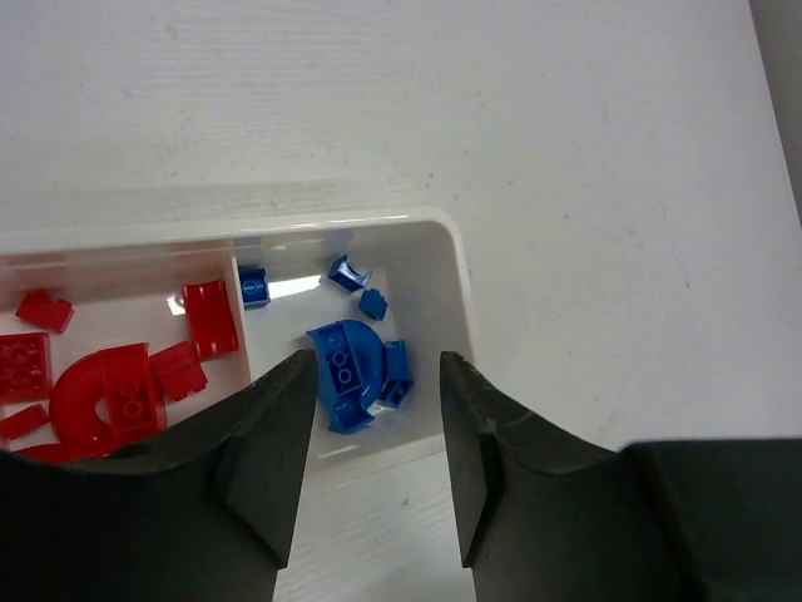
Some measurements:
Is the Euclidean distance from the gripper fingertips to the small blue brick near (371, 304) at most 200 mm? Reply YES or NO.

YES.

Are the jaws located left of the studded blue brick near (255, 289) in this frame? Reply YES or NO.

NO.

